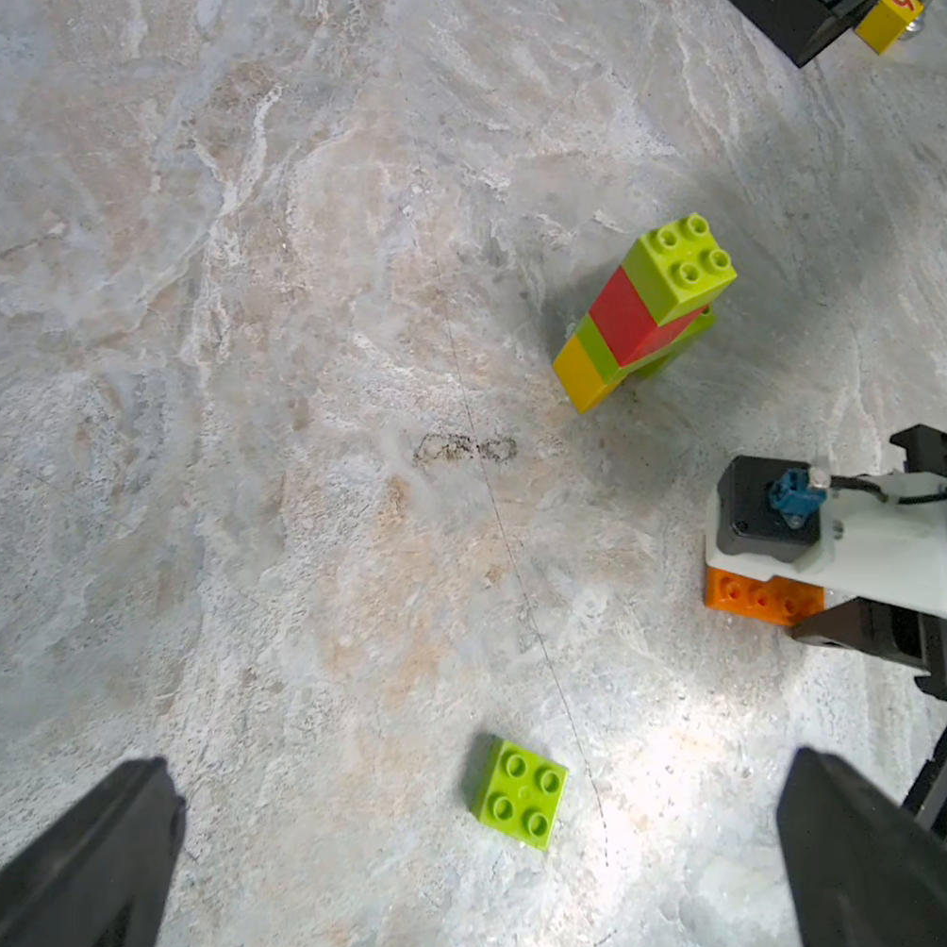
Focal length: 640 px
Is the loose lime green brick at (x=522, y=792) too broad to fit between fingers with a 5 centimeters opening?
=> no
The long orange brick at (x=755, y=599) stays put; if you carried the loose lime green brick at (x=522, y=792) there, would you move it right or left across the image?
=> right
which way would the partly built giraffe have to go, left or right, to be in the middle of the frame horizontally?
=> left
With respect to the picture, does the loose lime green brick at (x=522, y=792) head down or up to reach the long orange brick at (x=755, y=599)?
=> up
